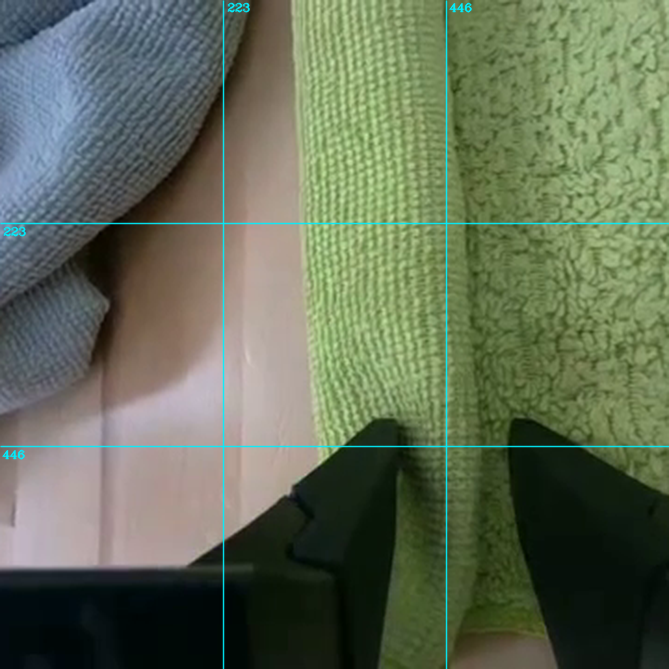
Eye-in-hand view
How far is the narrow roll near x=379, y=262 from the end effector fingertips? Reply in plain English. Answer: Straight-line range from the fingertips to the narrow roll near x=379, y=262: 0.04 metres.
